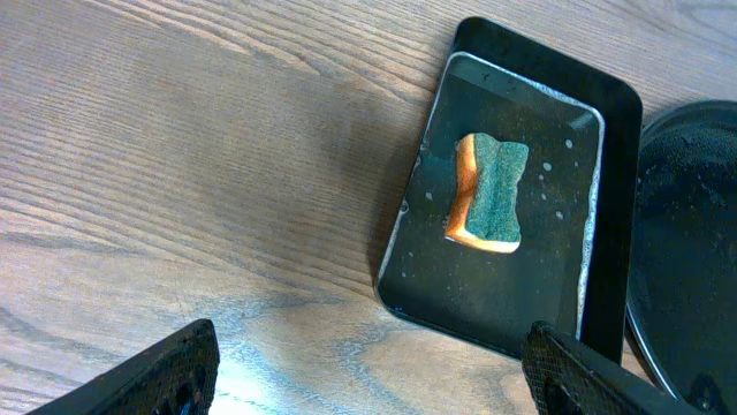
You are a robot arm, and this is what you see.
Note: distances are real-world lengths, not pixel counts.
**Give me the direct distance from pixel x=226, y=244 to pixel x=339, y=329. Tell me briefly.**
Around 10.2 centimeters, point to point.

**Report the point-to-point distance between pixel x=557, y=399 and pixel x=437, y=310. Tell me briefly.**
roughly 20.7 centimeters

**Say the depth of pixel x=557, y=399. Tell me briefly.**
Its depth is about 8.2 centimeters.

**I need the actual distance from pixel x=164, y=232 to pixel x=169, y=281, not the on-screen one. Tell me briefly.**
Approximately 3.6 centimeters.

